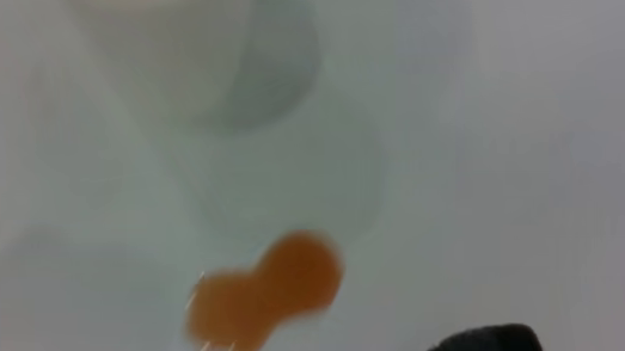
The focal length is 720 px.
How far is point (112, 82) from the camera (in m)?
0.294
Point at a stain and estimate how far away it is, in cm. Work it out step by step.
Pixel: (263, 293)
Endpoints: (190, 337), (339, 259)
Apparent size = sqrt((339 - 190)^2 + (337 - 259)^2) = 168 px
Physical size ≈ 6.0 cm
Distance from the camera = focal length * physical size / apparent size = 720 * 6.0 / 168 = 25.7 cm
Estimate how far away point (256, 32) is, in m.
0.305
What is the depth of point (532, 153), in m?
0.283
